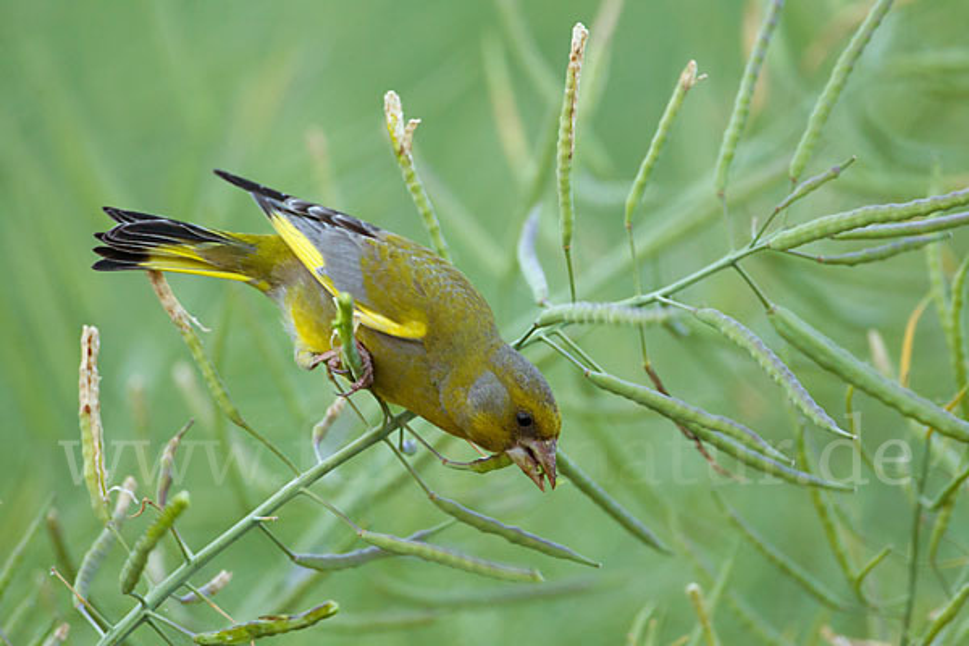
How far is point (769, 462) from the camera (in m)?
4.223
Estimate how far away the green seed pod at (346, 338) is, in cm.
418.5
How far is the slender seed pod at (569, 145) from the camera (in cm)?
423.0
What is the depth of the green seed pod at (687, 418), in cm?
421.3
